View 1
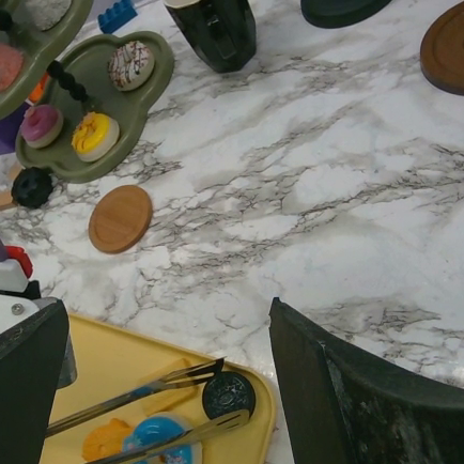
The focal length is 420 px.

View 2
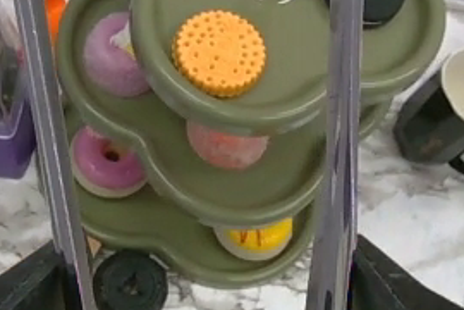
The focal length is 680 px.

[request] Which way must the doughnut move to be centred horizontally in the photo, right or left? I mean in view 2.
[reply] right
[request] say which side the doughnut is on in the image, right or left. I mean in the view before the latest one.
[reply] left
